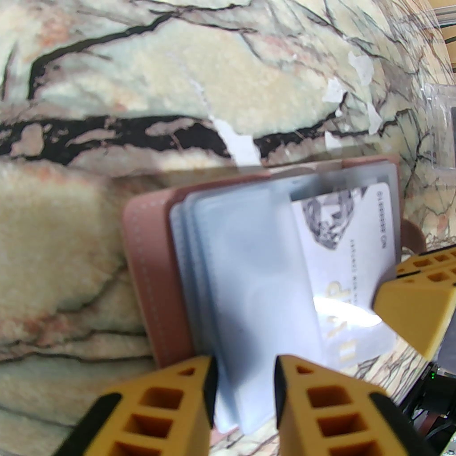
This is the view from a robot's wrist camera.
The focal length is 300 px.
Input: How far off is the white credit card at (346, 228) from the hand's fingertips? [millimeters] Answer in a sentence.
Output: Right now, the white credit card is 71 millimeters from the gripper tips.
